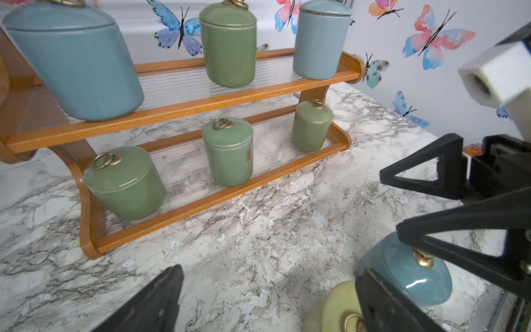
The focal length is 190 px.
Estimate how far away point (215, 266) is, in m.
0.264
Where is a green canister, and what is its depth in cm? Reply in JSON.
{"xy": [122, 178], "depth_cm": 22.9}
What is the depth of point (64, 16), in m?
0.146
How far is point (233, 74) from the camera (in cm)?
26.0
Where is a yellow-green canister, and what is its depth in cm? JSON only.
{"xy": [227, 21], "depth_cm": 22.2}
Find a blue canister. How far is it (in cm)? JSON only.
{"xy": [323, 23], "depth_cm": 26.6}
